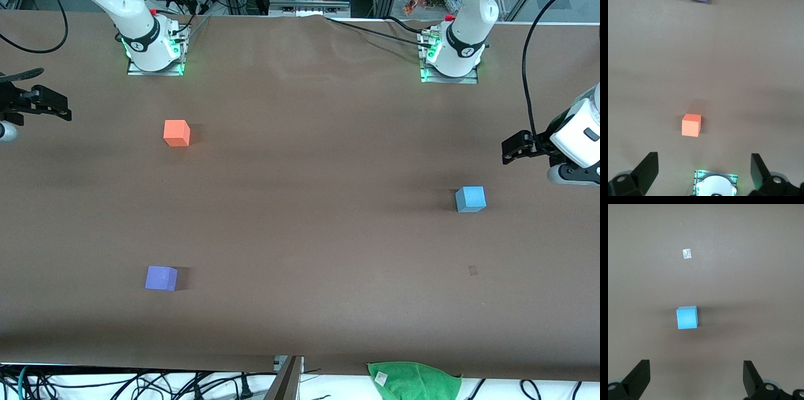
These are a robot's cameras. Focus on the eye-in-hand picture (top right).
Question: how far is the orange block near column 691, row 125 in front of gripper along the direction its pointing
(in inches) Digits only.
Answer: 15.7

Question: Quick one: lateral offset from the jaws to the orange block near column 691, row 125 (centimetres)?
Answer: 7.5 to the left

